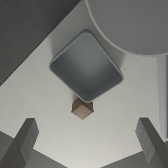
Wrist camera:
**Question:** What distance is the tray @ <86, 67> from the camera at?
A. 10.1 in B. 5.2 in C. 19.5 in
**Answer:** A.

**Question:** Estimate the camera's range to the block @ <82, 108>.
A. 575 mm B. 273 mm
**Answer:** B.

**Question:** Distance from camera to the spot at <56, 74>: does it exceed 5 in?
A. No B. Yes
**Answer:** B.

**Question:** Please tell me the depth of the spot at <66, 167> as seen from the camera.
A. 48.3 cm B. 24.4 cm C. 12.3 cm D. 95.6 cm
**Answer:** A.

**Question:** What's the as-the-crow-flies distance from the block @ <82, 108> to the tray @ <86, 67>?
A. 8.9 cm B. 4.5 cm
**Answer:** A.

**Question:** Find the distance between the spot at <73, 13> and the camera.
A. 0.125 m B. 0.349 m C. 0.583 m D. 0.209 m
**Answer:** D.

